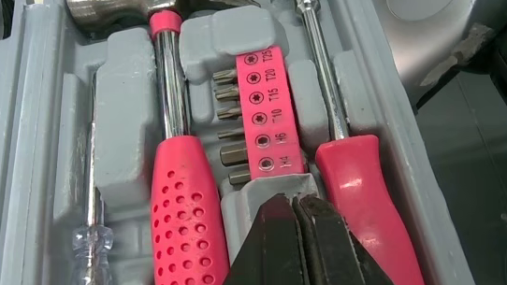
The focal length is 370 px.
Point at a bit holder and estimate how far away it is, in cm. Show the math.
Pixel: (259, 112)
Endpoints: (242, 118), (293, 108)
Size in the image = √((293 − 242)² + (118 − 108)²) = 52 px
Real size ≈ 1.6 cm
Distance from the camera = focal length × real size / size in the image = 370 × 1.6 / 52 = 11.4 cm
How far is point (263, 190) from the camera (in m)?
0.106
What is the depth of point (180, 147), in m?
0.115
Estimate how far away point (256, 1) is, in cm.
14.3
